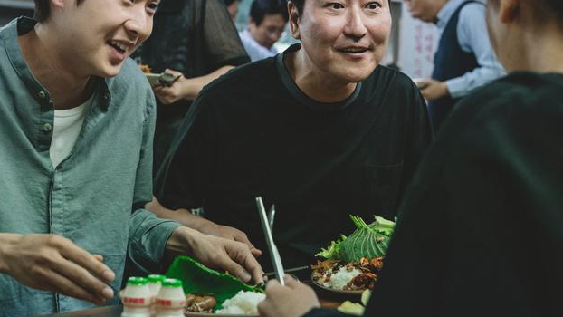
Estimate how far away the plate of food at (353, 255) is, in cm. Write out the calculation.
Edges: (361, 217), (336, 293)
True size ~ 16.5 cm
Size in the image = sqrt((361 - 336)**2 + (293 - 217)**2) = 80 px
Focal length ~ 820 px
Distance = focal length * true size / size in the image = 820 * 16.5 / 80 = 169.1 cm
